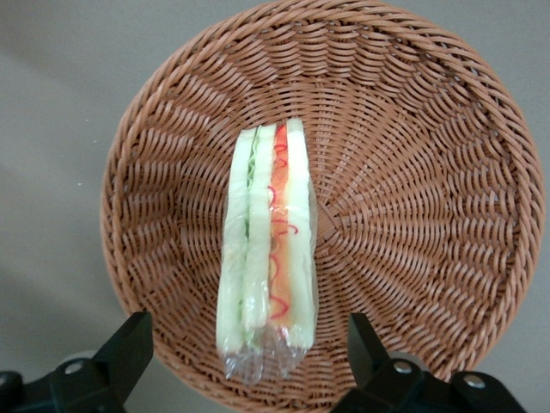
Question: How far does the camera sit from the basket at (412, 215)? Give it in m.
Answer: 0.258 metres

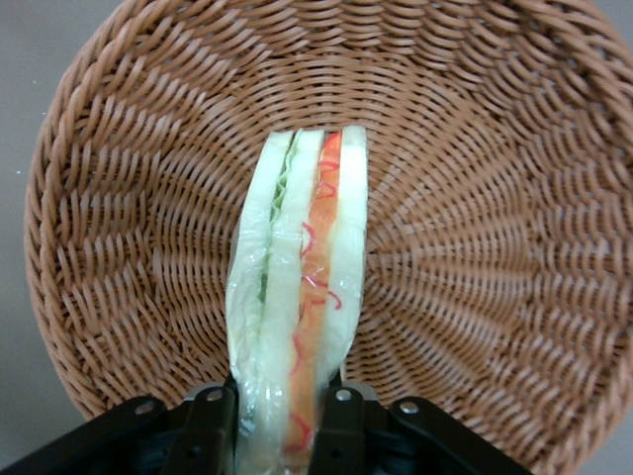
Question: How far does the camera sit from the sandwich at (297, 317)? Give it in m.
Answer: 0.137 metres

